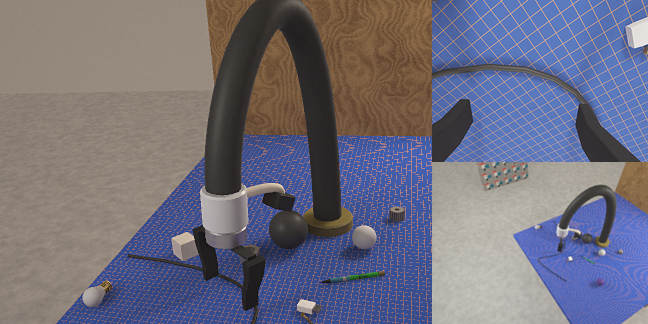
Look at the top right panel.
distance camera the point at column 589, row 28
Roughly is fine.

12 cm

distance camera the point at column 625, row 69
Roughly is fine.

14 cm

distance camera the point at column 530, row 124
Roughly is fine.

17 cm

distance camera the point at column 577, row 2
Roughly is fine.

11 cm

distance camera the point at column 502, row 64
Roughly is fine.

14 cm

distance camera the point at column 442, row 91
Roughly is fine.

15 cm

